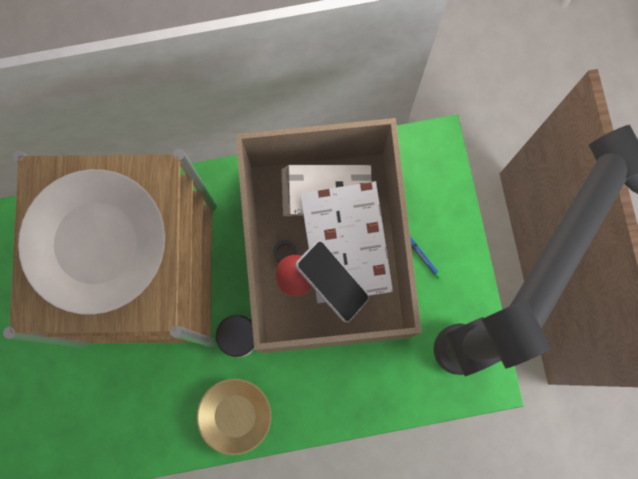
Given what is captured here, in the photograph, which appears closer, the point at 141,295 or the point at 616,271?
the point at 141,295

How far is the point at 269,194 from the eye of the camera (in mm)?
1759

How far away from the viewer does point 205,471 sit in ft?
7.914

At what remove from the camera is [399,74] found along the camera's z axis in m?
2.129

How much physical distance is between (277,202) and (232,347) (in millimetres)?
317

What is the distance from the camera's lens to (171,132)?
2.242 meters

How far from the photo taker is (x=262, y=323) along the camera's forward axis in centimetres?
163.0

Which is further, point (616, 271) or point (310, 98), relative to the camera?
point (310, 98)

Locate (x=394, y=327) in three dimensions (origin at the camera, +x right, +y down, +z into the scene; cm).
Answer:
(15.4, 18.0, 171.3)

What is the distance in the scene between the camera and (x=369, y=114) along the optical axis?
7.926 feet

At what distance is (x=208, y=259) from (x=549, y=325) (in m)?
1.067

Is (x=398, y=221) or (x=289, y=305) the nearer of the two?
(x=398, y=221)

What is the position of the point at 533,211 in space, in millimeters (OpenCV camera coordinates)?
(581, -75, 2269)

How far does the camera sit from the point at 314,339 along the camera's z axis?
4.901 feet

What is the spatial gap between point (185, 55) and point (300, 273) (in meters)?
0.564

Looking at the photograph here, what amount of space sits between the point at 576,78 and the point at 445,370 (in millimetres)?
1313

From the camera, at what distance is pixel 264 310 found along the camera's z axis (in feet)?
5.641

